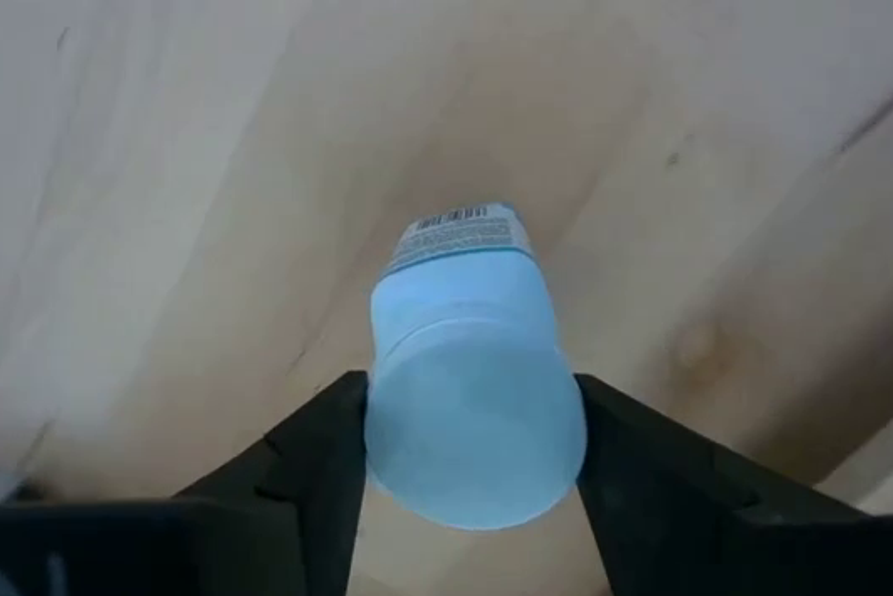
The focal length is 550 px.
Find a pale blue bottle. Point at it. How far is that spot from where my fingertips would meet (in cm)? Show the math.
Where the fingertips would meet: pixel (474, 402), depth ≈ 11.0 cm
Pale blue bottle: pixel (474, 395), depth ≈ 9.0 cm
Forward = object depth − fingertip depth = 9.0 − 11.0 = -2.0 cm
Right of the fingertips ≈ -0.2 cm
Down from the fingertips ≈ -0.4 cm
Total distance = √(forward² + right² + down²) = √((-2.0)² + (-0.2)² + (-0.4)²) = 2.0 cm
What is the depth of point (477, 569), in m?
0.22
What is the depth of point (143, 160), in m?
0.17
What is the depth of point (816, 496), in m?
0.06
